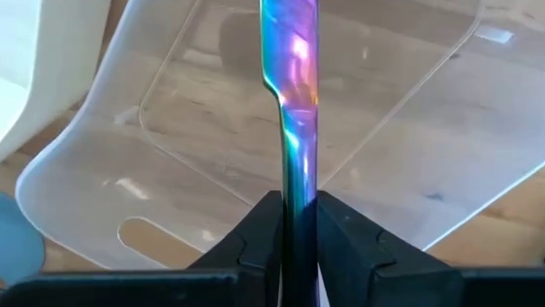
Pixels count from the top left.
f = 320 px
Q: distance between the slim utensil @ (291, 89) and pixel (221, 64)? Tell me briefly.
It's about 3.8 inches.
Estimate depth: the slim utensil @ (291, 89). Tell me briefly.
Close to 3.5 inches.
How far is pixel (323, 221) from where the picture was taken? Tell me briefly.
Approximately 3.5 inches.
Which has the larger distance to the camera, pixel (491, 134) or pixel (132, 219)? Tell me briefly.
My answer is pixel (132, 219).
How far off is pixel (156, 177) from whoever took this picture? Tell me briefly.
About 8.5 inches.
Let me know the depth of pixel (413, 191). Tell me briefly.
Estimated at 8.0 inches.
